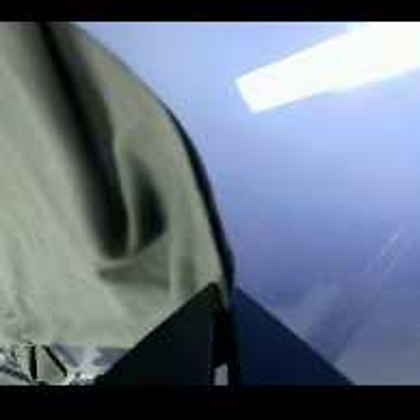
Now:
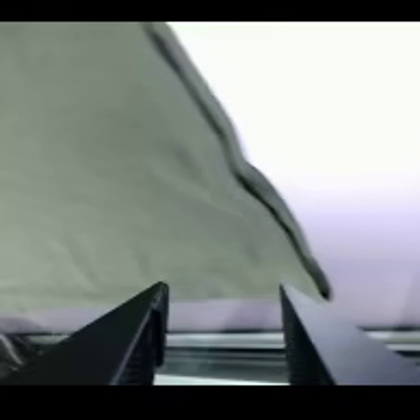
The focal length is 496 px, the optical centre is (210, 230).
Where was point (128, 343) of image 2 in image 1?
on the gripper
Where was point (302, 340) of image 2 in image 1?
on the gripper
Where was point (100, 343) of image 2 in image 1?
on the gripper
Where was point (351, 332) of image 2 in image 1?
on the gripper
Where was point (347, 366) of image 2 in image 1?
on the gripper
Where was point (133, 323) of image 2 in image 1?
on the gripper
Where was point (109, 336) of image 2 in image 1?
on the gripper
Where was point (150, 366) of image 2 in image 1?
on the gripper
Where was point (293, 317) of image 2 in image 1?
on the gripper
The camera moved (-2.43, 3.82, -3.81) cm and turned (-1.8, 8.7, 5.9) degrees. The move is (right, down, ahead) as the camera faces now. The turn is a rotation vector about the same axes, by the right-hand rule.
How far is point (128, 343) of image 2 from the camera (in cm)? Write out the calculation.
In image 1: it moves with the camera, so can't triangulate
Depth by eye: about 12.1 cm
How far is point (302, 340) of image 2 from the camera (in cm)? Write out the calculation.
In image 1: it moves with the camera, so can't triangulate
Depth by eye: about 13.6 cm
